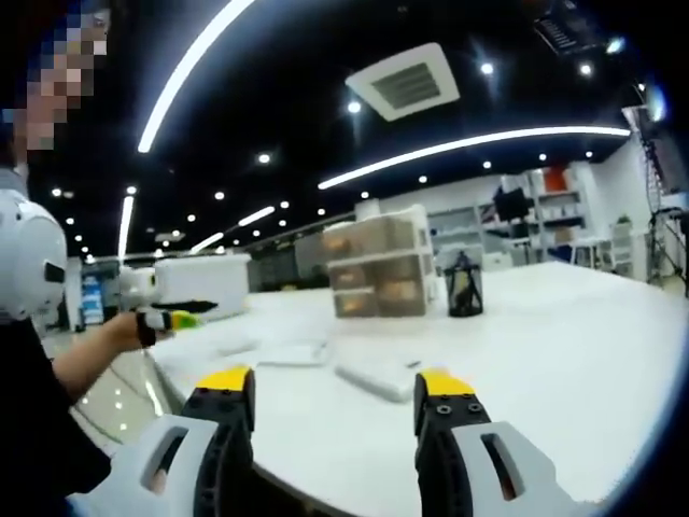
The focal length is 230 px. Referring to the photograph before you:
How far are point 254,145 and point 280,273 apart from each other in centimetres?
377.8

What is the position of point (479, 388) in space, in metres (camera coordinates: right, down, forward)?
(0.136, 0.117, 0.167)

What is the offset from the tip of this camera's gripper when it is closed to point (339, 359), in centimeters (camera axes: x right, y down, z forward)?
(-1.0, 8.0, 18.9)

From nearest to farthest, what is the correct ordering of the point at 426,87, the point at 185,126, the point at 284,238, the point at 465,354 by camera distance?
the point at 465,354
the point at 426,87
the point at 185,126
the point at 284,238

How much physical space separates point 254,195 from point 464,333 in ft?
16.180

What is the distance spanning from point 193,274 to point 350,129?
2.955 meters

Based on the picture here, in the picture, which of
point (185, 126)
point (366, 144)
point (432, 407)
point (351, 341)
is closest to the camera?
point (432, 407)

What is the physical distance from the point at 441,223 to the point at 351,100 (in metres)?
3.775

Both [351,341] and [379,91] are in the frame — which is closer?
[351,341]

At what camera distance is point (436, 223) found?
5.011 meters

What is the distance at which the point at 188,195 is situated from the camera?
369.8 cm

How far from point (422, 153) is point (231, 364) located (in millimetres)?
3937

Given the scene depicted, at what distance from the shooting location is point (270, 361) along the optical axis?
32.2 centimetres

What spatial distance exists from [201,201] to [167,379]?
16.394 feet

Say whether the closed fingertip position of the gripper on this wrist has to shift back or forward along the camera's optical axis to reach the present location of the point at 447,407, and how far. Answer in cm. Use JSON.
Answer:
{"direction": "back", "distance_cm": 5.9}

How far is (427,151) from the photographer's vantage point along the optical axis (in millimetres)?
3221

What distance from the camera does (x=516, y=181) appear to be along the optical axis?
3.494m

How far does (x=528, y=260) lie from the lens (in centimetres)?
233.7

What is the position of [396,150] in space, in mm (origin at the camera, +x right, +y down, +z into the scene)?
(985, -1995, 3441)

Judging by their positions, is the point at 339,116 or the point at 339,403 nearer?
the point at 339,403

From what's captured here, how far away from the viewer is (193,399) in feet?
0.217

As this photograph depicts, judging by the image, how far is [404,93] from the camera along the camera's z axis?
1705mm

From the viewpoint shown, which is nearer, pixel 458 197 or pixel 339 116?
pixel 339 116

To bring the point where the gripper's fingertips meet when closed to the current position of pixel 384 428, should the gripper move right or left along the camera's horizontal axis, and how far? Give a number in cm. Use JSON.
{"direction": "right", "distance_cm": 2.6}

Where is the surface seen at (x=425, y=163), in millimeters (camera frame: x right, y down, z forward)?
(1778, -2130, 4084)

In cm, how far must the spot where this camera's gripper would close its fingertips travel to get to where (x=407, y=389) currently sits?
9.9

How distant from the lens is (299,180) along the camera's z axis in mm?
4214
